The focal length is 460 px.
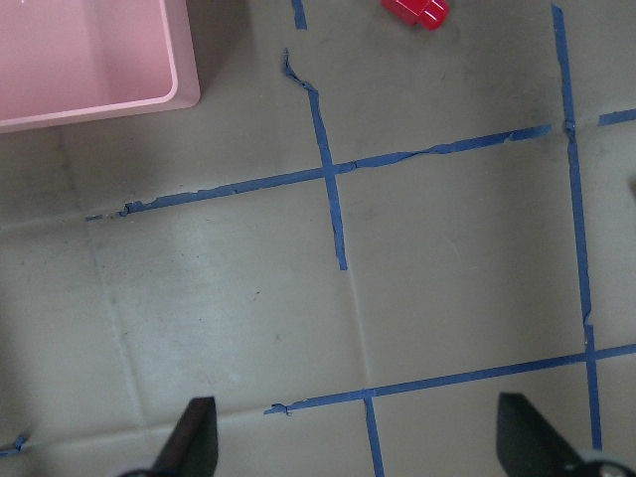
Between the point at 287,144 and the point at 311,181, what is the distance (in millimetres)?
43

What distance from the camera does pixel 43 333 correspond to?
1.592 ft

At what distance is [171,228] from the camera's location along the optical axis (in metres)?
0.466

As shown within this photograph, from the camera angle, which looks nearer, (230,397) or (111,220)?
(111,220)

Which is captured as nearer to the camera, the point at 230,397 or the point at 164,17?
the point at 164,17

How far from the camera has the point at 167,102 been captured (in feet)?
1.221

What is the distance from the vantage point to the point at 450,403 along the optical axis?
1.626ft

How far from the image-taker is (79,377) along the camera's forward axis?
49.3cm

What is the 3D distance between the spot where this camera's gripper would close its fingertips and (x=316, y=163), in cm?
32.4

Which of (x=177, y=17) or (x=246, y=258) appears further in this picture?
(x=246, y=258)

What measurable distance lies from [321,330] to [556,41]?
36.5 cm

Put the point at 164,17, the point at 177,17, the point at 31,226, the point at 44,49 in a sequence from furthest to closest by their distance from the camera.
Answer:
the point at 31,226 > the point at 44,49 > the point at 177,17 > the point at 164,17

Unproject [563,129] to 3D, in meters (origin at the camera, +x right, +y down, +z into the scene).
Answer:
(0.235, -0.104, 0.449)

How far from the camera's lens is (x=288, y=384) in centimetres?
49.3

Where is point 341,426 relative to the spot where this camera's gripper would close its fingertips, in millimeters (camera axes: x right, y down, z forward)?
(8, 149, 341)

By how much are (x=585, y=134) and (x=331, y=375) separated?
1.161 ft

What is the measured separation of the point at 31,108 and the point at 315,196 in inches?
11.39

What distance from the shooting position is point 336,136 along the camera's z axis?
1.479ft

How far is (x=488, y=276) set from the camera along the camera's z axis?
47.3cm

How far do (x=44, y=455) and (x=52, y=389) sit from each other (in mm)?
83

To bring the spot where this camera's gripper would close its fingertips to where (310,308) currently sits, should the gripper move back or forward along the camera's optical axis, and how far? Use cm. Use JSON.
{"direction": "forward", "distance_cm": 32.0}

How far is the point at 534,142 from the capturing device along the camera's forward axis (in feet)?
1.479

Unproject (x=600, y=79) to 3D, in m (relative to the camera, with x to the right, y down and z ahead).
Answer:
(0.267, -0.150, 0.441)

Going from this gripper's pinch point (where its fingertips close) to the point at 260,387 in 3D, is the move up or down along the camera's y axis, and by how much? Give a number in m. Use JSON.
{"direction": "down", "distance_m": 0.103}

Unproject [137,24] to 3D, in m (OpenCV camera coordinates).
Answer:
(-0.175, -0.199, 0.431)

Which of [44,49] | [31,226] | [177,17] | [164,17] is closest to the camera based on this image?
[164,17]

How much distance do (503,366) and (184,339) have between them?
1.114ft
